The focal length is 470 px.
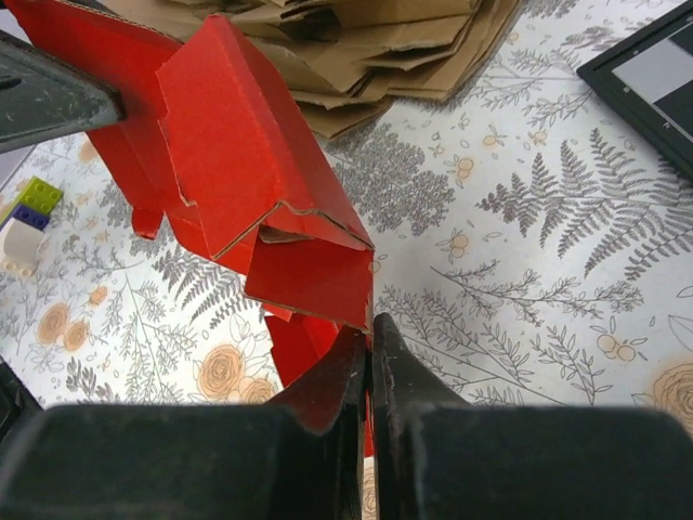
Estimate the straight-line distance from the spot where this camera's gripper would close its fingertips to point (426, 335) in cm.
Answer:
14.5

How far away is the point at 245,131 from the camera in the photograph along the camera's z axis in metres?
0.11

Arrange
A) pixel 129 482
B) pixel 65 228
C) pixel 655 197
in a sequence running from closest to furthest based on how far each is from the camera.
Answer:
pixel 129 482 → pixel 655 197 → pixel 65 228

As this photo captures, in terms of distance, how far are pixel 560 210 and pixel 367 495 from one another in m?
0.25

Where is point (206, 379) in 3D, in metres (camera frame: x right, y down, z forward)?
(-0.101, 0.087, 0.345)

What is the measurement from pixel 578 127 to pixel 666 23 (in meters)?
0.08

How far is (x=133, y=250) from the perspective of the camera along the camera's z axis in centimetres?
44.3

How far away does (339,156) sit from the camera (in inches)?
14.94

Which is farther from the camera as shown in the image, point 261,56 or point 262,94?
point 261,56

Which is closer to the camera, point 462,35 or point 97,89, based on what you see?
point 97,89

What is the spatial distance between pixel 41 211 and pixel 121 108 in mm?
407

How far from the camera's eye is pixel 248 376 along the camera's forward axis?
330 millimetres

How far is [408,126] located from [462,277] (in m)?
0.14

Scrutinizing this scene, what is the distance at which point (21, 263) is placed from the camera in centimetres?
49.5

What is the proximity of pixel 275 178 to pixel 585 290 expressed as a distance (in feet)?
0.72

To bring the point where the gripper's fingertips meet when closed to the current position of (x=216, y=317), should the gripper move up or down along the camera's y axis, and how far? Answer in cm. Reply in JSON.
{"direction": "down", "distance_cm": 2.5}

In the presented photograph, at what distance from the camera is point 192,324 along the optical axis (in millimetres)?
374

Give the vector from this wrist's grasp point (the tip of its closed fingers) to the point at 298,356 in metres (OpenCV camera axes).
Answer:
(-0.032, 0.030, 0.092)

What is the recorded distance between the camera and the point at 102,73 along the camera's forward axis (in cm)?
19.5

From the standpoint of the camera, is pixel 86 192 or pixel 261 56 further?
pixel 86 192

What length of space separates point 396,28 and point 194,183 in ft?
1.10

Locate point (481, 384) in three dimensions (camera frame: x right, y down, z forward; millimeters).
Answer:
(76, 70, 259)

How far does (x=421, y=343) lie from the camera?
11.19 inches

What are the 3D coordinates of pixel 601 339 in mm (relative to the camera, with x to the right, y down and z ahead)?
(136, 43, 241)

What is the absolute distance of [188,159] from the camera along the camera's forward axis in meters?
0.11

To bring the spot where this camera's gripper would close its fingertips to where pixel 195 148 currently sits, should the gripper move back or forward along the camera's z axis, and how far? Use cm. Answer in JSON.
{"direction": "back", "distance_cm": 3.7}

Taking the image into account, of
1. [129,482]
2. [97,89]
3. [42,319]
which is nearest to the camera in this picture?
[129,482]
